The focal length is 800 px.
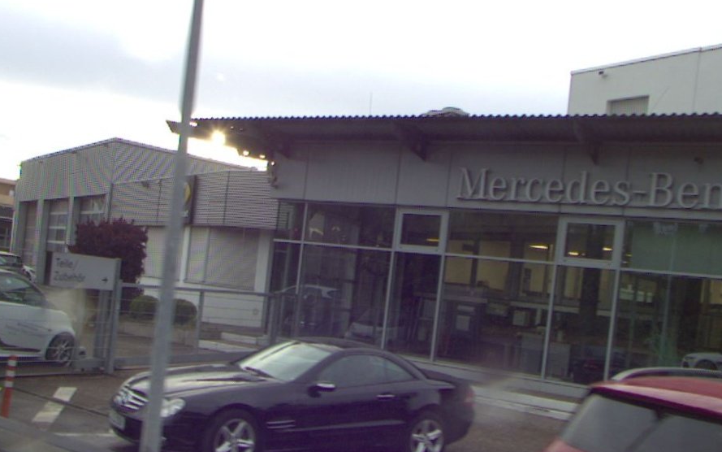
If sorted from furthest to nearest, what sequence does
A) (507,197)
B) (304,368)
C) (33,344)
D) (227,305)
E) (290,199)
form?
1. (227,305)
2. (290,199)
3. (507,197)
4. (33,344)
5. (304,368)

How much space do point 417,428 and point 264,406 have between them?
2.05m

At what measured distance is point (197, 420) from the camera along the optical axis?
769 cm

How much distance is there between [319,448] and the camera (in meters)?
8.47

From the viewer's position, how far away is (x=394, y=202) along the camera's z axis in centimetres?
1793

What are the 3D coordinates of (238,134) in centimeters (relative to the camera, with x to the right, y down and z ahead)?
(-302, -213, 1974)

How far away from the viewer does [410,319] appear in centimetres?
2480

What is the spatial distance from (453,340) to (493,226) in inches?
140

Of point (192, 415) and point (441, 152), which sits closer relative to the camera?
point (192, 415)

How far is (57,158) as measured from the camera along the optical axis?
40501 mm

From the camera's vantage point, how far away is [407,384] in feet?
30.4

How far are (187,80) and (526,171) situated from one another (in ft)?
39.8

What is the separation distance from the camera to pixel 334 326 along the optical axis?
2162 cm

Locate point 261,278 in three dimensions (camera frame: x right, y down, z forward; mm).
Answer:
(-3187, 1599, 25163)

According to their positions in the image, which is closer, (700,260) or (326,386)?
(326,386)

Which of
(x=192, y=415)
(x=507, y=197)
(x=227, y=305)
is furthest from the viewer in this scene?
(x=227, y=305)

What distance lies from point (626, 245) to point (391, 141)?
5.37m

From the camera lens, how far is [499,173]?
55.4 ft

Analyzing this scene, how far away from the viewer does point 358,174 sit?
18426 mm

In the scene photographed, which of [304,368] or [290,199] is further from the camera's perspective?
[290,199]

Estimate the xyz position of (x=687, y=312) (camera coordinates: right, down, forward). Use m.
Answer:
(6.00, 1.56, 15.10)

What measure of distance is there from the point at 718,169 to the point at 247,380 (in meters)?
10.4

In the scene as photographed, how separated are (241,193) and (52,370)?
42.2 ft
